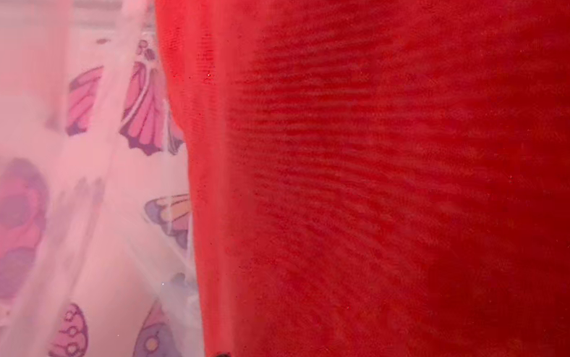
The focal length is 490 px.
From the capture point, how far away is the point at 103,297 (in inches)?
19.13

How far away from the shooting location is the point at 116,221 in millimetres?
495

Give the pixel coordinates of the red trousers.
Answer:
(553,56)

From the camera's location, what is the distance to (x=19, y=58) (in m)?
0.48

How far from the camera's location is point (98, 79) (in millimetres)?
502

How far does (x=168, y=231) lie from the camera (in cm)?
50.8
